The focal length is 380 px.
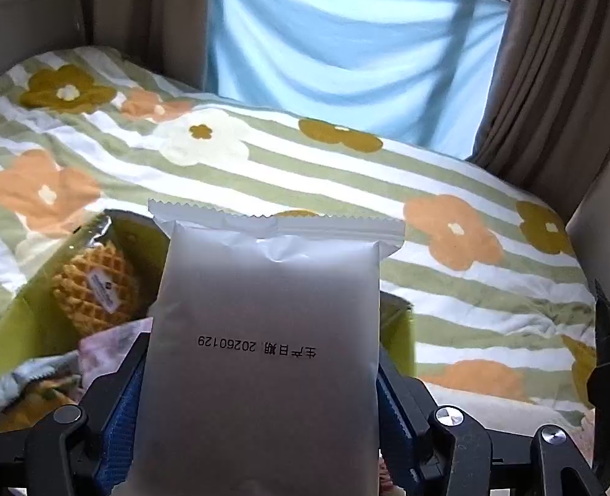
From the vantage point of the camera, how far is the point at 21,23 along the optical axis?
85.1 cm

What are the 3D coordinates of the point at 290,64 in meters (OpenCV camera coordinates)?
(-0.040, -0.707, 1.353)

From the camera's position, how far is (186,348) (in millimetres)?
90

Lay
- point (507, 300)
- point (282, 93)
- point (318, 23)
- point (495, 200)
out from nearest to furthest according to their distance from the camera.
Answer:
point (507, 300), point (495, 200), point (318, 23), point (282, 93)

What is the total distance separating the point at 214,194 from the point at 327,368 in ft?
2.659

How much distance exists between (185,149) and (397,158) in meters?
0.616

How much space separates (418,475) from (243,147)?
101.1 centimetres

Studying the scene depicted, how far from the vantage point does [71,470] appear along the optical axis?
0.183ft

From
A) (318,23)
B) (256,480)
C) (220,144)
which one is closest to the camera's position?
(256,480)

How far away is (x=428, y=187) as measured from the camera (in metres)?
1.047

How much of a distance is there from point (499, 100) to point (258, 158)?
2.832ft

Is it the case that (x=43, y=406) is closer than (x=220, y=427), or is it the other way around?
(x=220, y=427)

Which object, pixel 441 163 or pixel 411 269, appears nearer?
pixel 411 269

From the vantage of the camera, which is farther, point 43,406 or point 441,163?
point 441,163

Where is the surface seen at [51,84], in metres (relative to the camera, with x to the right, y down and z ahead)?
(-0.773, -0.516, 0.913)

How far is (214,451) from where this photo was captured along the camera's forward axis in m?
0.080

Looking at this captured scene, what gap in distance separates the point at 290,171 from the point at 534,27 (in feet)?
3.130

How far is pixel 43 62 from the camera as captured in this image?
0.936 m

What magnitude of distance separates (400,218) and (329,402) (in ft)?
2.900

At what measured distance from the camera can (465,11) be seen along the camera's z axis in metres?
1.096

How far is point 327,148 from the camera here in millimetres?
1083

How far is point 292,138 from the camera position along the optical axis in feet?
3.557

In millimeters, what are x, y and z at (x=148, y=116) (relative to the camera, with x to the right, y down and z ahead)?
(-469, -406, 1047)
